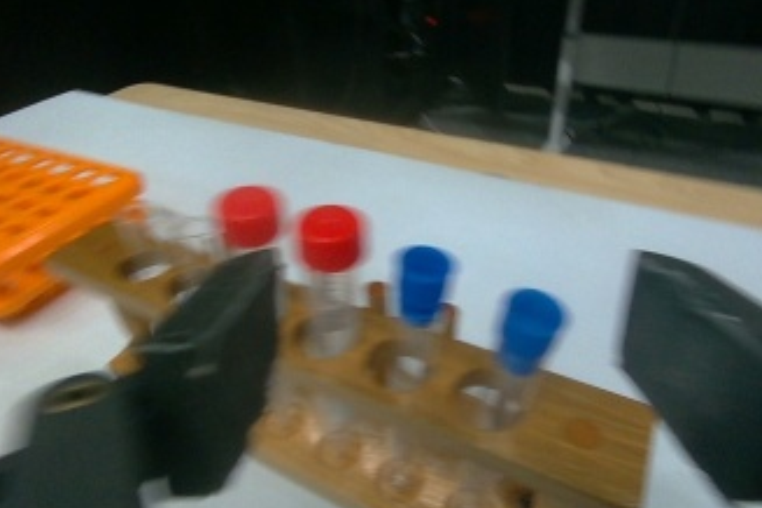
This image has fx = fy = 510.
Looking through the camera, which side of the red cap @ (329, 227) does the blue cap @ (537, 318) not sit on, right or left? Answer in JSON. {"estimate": "left"}
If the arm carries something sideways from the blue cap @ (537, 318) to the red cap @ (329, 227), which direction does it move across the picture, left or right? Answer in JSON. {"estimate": "left"}
